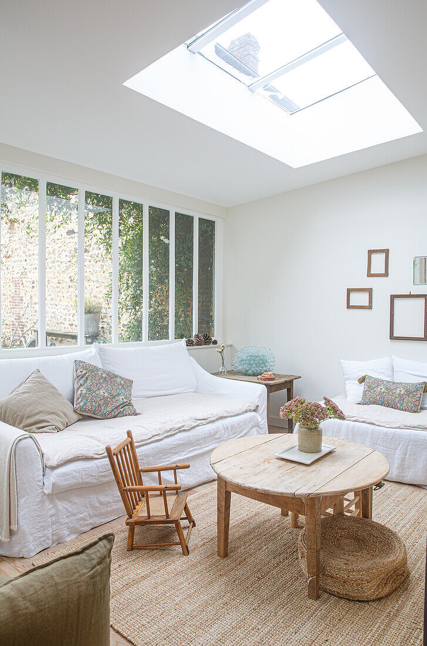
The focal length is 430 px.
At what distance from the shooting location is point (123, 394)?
10.8ft

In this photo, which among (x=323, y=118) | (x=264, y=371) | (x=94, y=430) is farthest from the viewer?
(x=264, y=371)

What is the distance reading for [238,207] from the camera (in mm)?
5176

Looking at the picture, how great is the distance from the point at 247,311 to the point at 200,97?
103 inches

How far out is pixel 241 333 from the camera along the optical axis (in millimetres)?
5160

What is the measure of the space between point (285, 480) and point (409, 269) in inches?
103

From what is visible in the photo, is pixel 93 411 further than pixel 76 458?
Yes

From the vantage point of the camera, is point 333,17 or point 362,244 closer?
point 333,17

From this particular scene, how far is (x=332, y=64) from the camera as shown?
10.0ft

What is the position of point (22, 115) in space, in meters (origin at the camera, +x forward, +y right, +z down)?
(2.87, -1.29, -1.40)

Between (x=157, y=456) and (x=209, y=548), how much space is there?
74 centimetres

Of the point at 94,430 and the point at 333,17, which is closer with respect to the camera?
the point at 333,17

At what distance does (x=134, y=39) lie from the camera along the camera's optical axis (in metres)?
2.12

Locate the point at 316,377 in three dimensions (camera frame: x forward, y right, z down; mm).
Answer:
(4445, 1077, 566)

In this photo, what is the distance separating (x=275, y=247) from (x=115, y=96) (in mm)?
2604

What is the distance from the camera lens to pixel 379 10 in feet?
6.52

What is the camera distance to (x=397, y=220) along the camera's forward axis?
3879mm

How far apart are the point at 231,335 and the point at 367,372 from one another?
188 cm

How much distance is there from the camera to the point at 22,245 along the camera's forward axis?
3.46 metres

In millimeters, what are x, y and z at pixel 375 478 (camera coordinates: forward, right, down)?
(1908, 725, 698)

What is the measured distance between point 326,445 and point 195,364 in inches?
84.1

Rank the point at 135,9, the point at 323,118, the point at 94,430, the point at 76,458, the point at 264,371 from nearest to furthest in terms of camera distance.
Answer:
the point at 135,9, the point at 76,458, the point at 94,430, the point at 323,118, the point at 264,371

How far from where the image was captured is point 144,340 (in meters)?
4.39
